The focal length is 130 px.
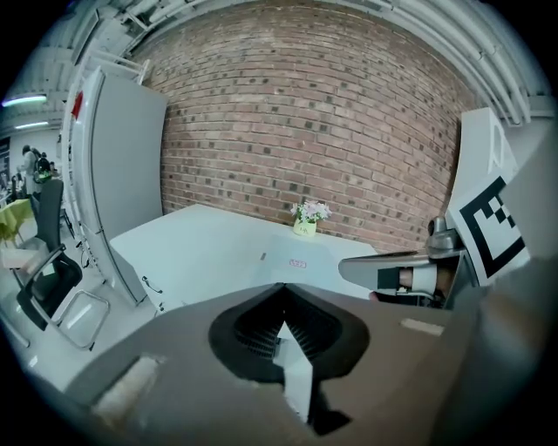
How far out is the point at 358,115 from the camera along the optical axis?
0.535 m

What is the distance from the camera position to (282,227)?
0.748 meters

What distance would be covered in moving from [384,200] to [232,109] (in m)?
1.050

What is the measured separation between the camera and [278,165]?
69.3cm

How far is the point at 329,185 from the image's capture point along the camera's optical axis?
692mm

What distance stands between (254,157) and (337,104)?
1.793ft

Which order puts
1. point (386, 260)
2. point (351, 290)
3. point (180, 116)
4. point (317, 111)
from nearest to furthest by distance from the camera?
point (386, 260) → point (351, 290) → point (317, 111) → point (180, 116)

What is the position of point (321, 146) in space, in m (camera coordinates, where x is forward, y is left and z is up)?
(0.629, -0.218, 0.390)

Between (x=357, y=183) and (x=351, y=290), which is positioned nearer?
(x=351, y=290)

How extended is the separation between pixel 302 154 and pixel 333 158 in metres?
0.166

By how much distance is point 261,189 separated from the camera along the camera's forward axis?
2.458 ft

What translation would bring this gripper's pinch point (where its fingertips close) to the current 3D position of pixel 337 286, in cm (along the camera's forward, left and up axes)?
(23.4, -16.1, -14.1)

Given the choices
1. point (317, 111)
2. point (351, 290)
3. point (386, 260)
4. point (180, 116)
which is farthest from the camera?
point (180, 116)

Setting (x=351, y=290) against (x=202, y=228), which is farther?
(x=202, y=228)

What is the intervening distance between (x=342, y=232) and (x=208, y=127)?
1.055 m

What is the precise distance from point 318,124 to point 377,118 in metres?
0.348

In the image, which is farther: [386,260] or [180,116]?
[180,116]

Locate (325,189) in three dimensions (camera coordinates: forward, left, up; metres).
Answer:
(0.703, -0.254, 0.172)

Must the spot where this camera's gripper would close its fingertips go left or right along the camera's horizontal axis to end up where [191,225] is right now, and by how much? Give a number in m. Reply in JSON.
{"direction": "left", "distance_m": 0.438}

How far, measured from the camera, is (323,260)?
0.422m

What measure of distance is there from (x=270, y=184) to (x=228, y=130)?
1.348 feet

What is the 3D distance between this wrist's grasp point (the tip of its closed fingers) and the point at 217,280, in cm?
31.2

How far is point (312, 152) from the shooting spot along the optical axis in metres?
0.646

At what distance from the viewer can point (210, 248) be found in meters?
0.451

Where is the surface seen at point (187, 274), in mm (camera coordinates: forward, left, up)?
(317, 269, -159)

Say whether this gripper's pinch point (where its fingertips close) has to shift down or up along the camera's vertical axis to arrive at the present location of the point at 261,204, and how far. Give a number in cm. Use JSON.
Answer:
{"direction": "up", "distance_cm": 14.9}

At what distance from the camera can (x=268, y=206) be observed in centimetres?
77.8
